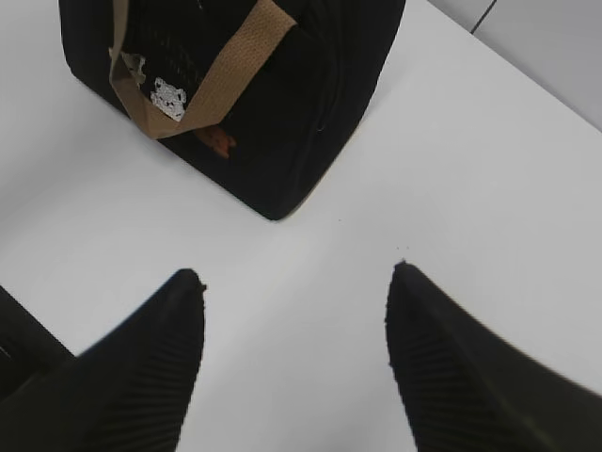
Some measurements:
### From where this photo was taken, how far away is point (17,146), in inches? Digits only.
16.1

### does point (67,353) sit further than 19 inches away from the lens
No.

### need distance point (14,328) to point (7,16)
In inches, please. Digits only.
12.1

### which is nearer, point (14,328) or point (14,80)
point (14,328)

### What's the range from the camera to point (152,92), in inches? Digits only.
13.7

### What's the camera depth reading for point (7,16), in inches? Digits only.
18.0

